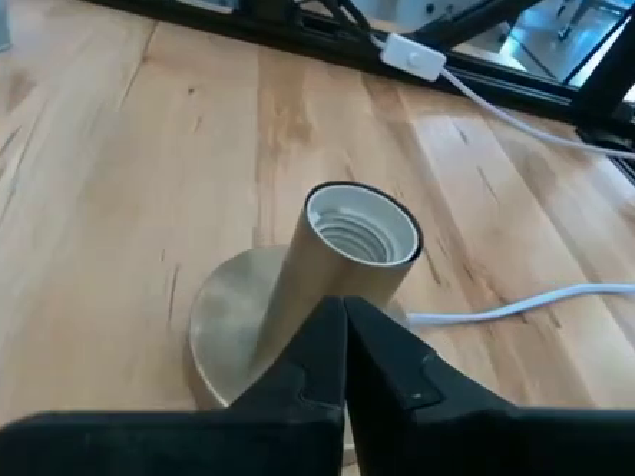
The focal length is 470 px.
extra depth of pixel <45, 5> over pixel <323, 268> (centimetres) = 21.4
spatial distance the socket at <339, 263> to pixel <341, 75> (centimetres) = 33.0
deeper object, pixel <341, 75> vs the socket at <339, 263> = pixel <341, 75>
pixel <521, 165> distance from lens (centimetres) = 40.6
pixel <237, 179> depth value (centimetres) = 27.6
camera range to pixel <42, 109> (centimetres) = 27.1
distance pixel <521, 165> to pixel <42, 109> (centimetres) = 36.7
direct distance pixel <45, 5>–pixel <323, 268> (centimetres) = 36.8
